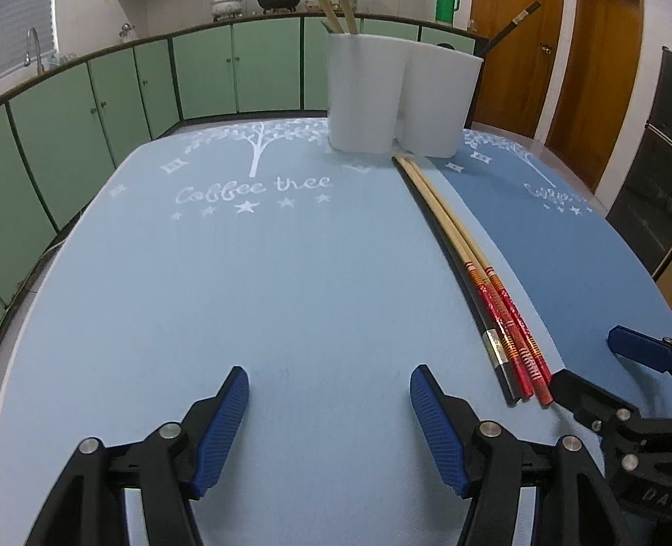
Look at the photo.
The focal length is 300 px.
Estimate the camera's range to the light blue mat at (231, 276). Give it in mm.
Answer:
165 millimeters
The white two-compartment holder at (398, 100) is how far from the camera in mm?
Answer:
251 millimeters
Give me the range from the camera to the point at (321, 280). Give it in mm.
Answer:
166 millimeters
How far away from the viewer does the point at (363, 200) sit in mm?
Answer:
223 millimeters
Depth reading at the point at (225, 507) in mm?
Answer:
83 millimeters
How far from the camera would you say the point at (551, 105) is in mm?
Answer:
1919 millimeters
